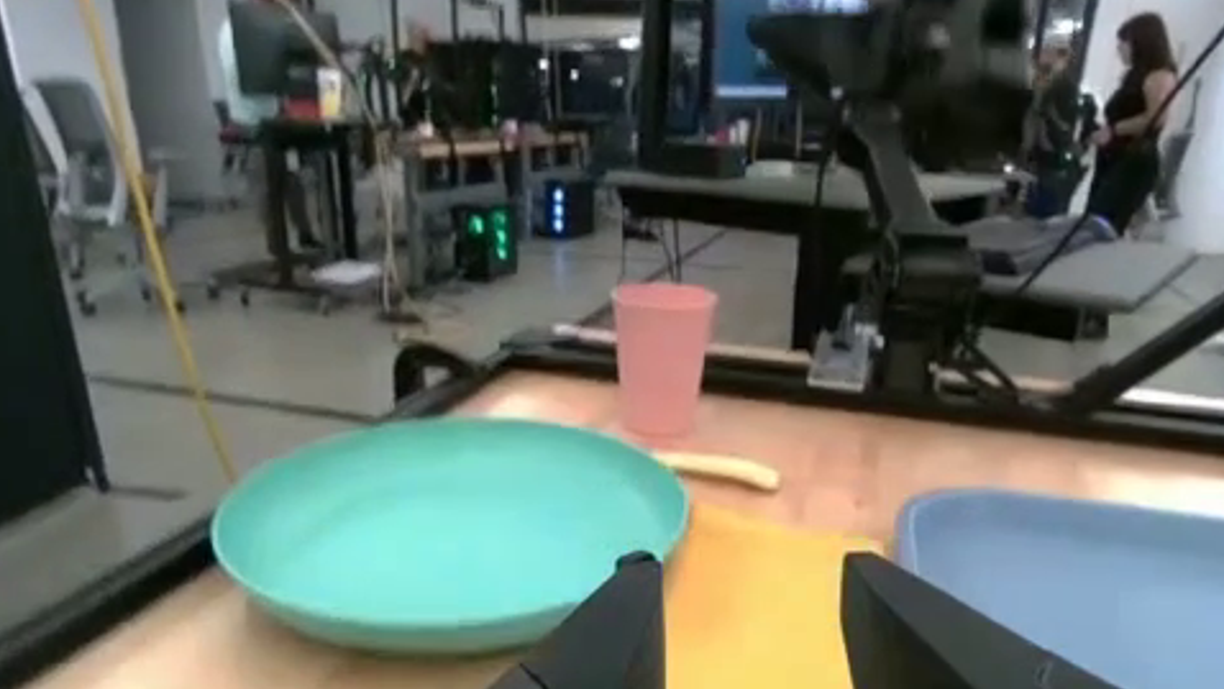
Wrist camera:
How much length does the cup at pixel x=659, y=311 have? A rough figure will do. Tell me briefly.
around 12 cm
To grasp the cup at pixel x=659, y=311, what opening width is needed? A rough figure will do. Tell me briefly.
About 6 cm, judging by the image.
